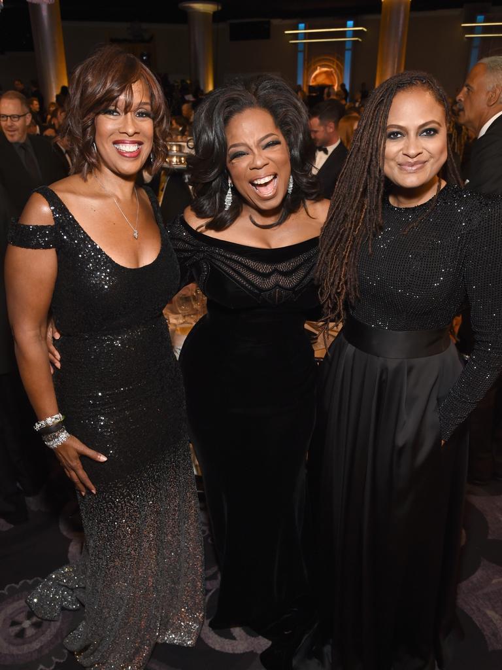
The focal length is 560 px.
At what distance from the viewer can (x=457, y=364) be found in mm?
1564

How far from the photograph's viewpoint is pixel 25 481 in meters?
2.86

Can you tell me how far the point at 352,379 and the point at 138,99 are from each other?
3.15 ft

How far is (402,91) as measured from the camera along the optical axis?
1.33 m

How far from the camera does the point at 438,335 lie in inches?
59.8

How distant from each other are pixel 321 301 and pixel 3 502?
1989 millimetres

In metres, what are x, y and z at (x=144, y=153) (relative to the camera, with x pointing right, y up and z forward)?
(-0.28, 0.48, 1.48)

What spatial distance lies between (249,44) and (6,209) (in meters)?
19.8

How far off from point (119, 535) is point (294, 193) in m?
1.25

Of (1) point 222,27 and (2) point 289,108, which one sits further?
(1) point 222,27

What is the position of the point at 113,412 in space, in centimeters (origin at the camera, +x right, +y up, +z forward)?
(-39, -22, 159)

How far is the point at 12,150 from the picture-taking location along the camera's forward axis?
3.72m

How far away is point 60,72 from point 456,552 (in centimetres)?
1337

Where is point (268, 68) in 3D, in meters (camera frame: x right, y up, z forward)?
(0.62, 9.55, 19.95)

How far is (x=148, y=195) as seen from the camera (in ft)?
5.67

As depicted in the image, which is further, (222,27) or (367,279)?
(222,27)

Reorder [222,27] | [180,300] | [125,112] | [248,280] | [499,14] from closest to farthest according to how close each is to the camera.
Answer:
[125,112]
[248,280]
[180,300]
[499,14]
[222,27]

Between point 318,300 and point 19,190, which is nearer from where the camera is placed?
point 318,300

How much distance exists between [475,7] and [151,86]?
696 inches

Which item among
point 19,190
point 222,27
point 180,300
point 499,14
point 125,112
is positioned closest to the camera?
point 125,112

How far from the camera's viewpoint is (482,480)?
2.99 meters

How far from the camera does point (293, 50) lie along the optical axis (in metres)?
19.7

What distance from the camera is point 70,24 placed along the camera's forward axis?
18.7 metres
